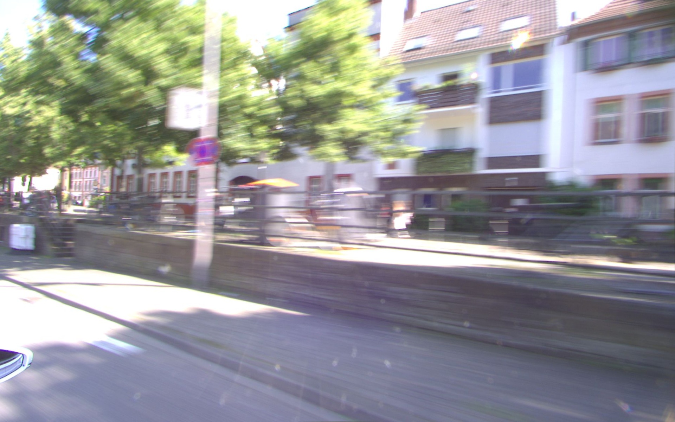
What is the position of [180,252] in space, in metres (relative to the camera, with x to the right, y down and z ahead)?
(-3.53, 0.75, 7.73)

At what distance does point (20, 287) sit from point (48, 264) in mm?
2203

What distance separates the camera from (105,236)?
393 inches

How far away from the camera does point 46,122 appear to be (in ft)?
45.3

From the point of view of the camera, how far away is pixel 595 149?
49.1 ft

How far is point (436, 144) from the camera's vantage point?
18.6 metres

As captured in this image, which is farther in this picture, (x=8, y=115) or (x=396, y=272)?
(x=8, y=115)

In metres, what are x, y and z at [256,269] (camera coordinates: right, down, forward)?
(-1.49, 0.91, 6.30)

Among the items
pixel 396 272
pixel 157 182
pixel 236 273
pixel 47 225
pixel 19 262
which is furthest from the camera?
pixel 157 182

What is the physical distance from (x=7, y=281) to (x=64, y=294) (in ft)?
9.48

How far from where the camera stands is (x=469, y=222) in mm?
16934

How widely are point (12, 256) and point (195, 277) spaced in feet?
28.4

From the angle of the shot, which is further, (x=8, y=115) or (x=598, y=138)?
(x=598, y=138)

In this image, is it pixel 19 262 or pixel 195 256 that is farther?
pixel 19 262

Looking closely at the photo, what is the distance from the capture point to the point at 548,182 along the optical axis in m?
15.8

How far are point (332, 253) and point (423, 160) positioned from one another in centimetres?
1304

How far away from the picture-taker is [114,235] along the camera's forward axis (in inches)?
382

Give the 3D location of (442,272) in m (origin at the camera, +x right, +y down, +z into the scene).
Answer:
(1.40, 0.70, 4.61)

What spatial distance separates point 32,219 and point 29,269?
724 centimetres

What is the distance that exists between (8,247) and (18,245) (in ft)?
4.43

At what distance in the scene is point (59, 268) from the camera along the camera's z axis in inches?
351

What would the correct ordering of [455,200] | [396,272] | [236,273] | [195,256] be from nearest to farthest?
[396,272], [236,273], [195,256], [455,200]

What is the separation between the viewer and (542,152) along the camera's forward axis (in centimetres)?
1611
